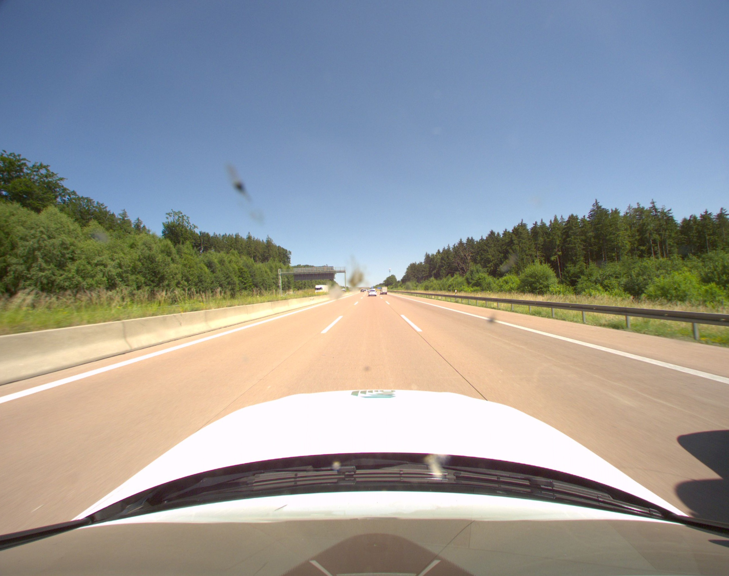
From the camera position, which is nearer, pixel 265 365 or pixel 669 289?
pixel 265 365

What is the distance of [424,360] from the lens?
5723mm

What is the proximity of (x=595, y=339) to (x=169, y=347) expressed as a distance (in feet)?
39.6

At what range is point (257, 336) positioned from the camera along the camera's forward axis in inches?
363

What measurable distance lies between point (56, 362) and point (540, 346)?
10.7m

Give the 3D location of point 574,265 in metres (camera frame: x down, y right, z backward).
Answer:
(-5.17, 52.20, -69.51)

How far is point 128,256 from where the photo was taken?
41065 millimetres

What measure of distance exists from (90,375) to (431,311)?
15.9 metres

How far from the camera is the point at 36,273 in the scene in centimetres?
2996

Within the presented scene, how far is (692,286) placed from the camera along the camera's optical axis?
26.5 meters

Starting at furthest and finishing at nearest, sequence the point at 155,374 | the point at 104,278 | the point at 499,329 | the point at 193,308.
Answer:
the point at 104,278
the point at 193,308
the point at 499,329
the point at 155,374

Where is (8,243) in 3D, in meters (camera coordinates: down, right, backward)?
(-4.69, -40.50, -30.57)

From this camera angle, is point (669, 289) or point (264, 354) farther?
point (669, 289)

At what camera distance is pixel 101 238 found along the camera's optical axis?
42969 mm

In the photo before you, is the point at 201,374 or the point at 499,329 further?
the point at 499,329

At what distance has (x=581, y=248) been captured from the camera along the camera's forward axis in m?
75.3

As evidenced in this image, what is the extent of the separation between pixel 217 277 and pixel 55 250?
110 feet

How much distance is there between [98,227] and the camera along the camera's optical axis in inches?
1689

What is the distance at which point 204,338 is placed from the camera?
29.5 ft

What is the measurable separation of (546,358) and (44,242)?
47.0m

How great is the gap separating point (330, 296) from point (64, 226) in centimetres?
3793

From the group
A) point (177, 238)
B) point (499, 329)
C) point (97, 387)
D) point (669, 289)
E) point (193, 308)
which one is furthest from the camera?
point (177, 238)

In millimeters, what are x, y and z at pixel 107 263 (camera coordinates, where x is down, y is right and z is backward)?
(-3058, -35291, -36788)
